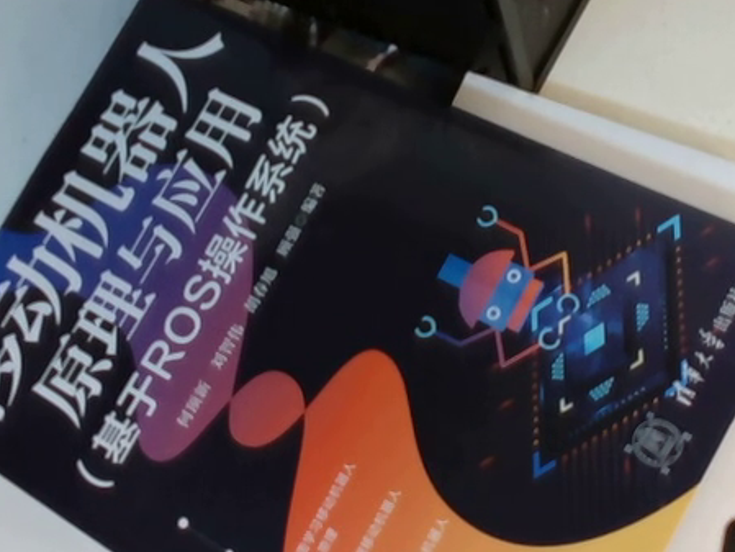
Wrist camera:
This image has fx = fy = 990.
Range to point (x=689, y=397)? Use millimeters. About 266 mm.
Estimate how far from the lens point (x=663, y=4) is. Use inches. About 13.2 in.
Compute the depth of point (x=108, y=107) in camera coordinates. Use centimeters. About 34.1 cm.
